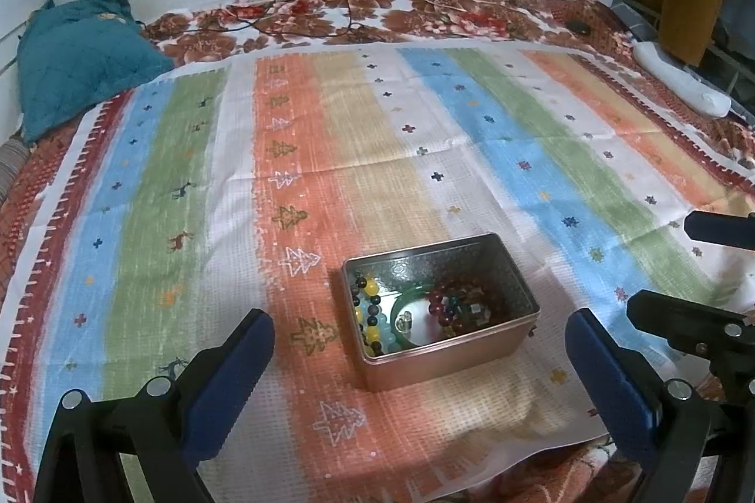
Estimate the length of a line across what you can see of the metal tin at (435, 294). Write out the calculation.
Real size ≈ 11.1 cm
Opposite edges: (425, 245), (453, 372)
Apparent size = √((453 - 425)² + (372 - 245)²) = 130 px
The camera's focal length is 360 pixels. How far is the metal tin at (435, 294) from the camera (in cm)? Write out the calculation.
Distance = focal length · real size / apparent size = 360 · 11.1 / 130 = 30.7 cm
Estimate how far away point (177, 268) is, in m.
0.32
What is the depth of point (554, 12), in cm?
107.1
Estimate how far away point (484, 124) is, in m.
0.57
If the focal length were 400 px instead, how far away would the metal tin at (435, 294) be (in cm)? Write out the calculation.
Distance = focal length · real size / apparent size = 400 · 11.1 / 130 = 34.2 cm
